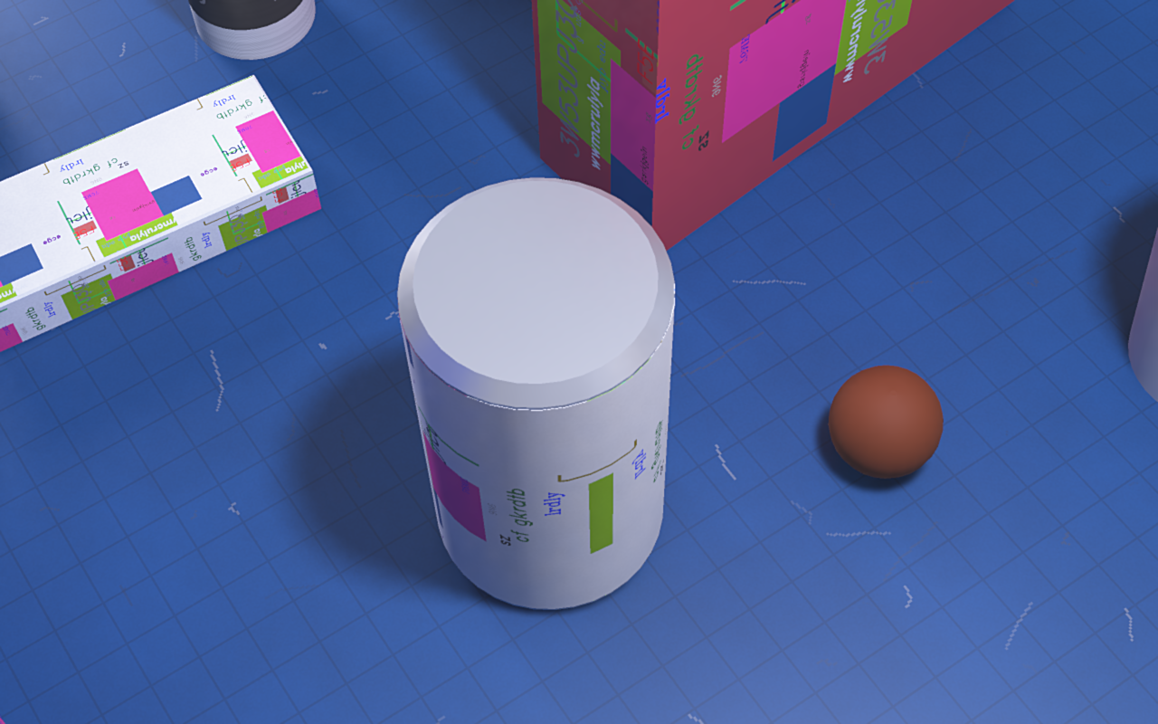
What's the distance from my viewpoint to the ball at (886, 422)?
[A] 0.50 m
[B] 0.24 m
[C] 0.12 m
[D] 0.06 m
-> [A] 0.50 m
please estimate depth for point (1139, 39)
[A] 2.59 m
[B] 1.26 m
[C] 0.61 m
[D] 5.34 m
-> [C] 0.61 m
Depth of point (593, 314) from the viewer?
[A] 0.09 m
[B] 0.19 m
[C] 0.41 m
-> [C] 0.41 m
I'd like the distance from the camera to the can at (542, 385).
[A] 0.12 m
[B] 0.06 m
[C] 0.22 m
[D] 0.40 m
-> [D] 0.40 m
